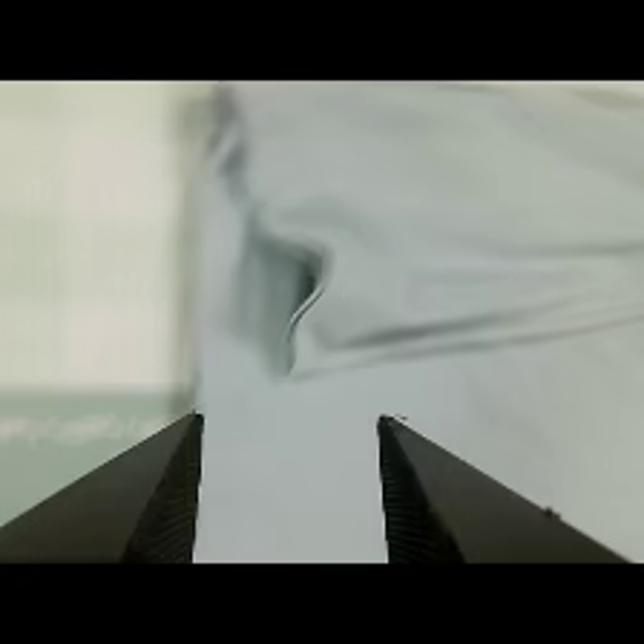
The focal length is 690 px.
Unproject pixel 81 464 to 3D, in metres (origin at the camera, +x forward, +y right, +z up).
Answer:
(0.298, -0.094, -0.057)

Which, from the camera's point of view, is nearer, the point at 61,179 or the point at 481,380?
the point at 61,179

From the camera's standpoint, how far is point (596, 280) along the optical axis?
415 millimetres

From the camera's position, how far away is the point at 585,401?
42.9 centimetres

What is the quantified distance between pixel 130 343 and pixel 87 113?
95 mm

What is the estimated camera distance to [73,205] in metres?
0.277

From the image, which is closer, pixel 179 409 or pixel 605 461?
pixel 179 409

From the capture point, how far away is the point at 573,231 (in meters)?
0.400

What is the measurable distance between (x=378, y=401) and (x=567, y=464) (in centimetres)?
15.3

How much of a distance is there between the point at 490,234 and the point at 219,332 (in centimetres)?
16.0

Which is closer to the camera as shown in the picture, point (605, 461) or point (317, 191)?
point (317, 191)

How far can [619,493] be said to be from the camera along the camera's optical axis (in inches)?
18.08

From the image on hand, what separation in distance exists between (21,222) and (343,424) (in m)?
0.179

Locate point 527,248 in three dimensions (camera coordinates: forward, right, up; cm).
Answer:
(38.7, 12.7, 4.8)

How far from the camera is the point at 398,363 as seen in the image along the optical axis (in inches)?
14.23

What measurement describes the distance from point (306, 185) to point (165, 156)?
2.64 inches

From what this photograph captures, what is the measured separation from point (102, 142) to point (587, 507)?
0.369 meters

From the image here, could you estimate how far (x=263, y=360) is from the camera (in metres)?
0.327

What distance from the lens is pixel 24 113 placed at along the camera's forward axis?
26.3cm

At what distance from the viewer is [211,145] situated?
0.299 m

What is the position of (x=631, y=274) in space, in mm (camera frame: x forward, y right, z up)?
(427, 205, 36)
